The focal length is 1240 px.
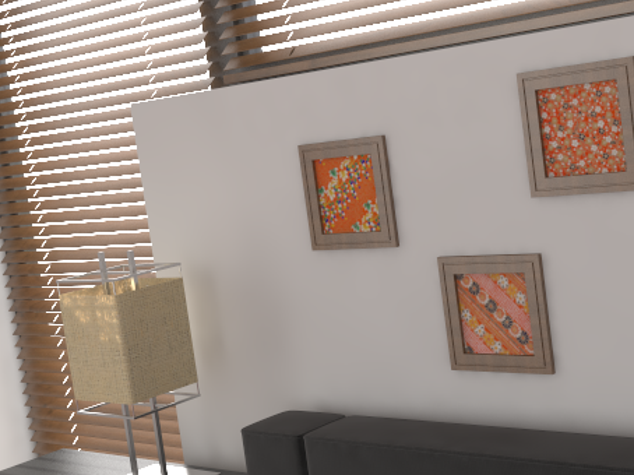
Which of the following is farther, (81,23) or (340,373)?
(81,23)

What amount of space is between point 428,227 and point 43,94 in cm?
156

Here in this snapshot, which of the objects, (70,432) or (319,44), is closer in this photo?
(319,44)

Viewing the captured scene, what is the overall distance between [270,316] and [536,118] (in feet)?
2.41

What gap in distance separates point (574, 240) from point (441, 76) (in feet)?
1.18

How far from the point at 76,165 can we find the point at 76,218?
5.7 inches

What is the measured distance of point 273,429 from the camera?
2.25 metres

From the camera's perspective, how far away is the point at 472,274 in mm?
2126

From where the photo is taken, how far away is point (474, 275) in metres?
2.13

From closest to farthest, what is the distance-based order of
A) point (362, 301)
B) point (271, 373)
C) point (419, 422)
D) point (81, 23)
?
point (419, 422) < point (362, 301) < point (271, 373) < point (81, 23)

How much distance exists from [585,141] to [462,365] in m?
0.46

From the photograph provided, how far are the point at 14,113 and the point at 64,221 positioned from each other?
40 centimetres

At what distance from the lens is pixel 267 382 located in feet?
8.19

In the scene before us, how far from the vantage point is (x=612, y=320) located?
197 cm

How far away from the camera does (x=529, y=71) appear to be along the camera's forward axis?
1.98 m

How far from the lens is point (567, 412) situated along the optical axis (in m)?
2.05

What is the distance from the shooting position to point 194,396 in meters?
2.44

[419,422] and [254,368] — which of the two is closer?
[419,422]

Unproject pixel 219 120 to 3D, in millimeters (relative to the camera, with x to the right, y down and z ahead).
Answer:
(-194, -232, 2461)

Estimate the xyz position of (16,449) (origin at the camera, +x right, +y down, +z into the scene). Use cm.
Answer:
(-87, 62, 355)

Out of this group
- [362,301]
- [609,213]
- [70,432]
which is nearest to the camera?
[609,213]

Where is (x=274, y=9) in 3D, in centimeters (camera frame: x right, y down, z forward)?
(-9, -49, 268)

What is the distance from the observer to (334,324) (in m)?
2.35
